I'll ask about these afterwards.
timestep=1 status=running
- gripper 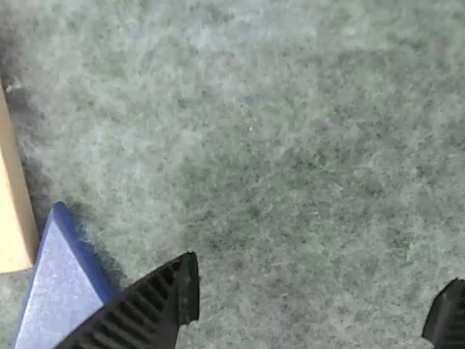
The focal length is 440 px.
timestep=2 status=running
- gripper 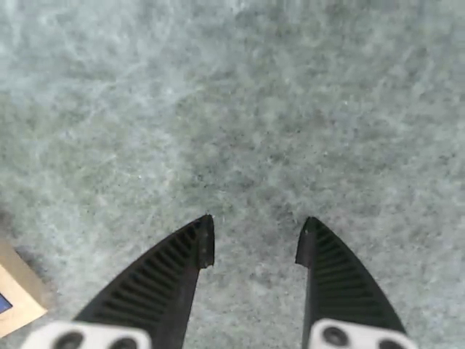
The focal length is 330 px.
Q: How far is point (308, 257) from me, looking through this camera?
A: 11.0 centimeters.
